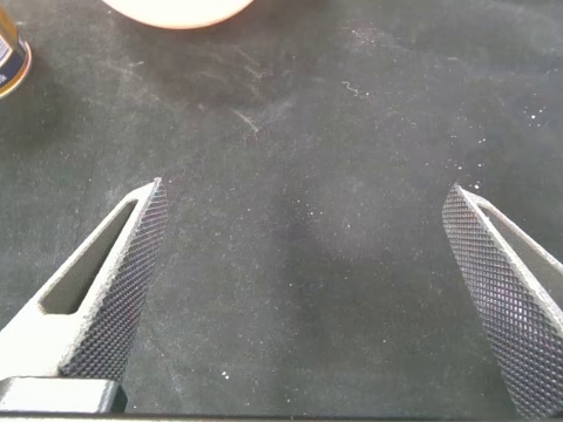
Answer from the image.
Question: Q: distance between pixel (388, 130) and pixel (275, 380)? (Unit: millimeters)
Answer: About 156 millimeters, straight-line.

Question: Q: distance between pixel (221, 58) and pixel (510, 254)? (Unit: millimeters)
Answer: About 219 millimeters, straight-line.

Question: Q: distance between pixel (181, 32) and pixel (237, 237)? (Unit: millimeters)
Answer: About 156 millimeters, straight-line.

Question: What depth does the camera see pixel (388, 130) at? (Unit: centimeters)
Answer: Pixel (388, 130) sits about 23.4 centimeters away.

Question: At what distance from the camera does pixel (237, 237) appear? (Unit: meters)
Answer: Its depth is about 0.205 meters.

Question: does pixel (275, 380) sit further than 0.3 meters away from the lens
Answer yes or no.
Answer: no

